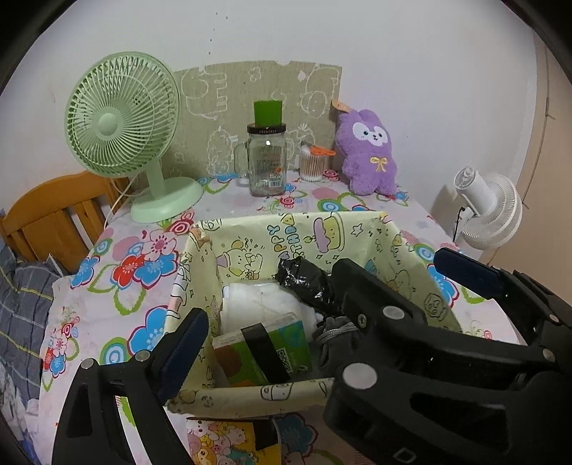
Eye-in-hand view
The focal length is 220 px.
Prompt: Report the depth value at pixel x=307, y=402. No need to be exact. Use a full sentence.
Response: Relative to the camera, pixel x=307, y=402 sits at a depth of 0.09 meters.

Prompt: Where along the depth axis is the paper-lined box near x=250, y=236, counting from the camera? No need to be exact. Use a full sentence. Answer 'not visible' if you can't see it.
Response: The image puts the paper-lined box near x=250, y=236 at a depth of 0.21 meters.

